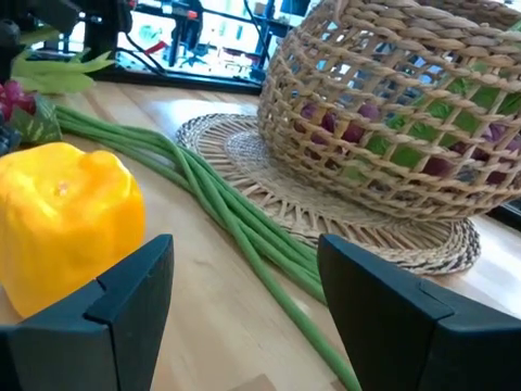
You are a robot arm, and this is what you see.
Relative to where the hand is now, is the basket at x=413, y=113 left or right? right
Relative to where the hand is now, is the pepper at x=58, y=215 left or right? left
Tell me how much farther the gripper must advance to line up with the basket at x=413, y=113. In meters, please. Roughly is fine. about 0.18 m
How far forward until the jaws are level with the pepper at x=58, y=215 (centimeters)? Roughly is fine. about 4 cm
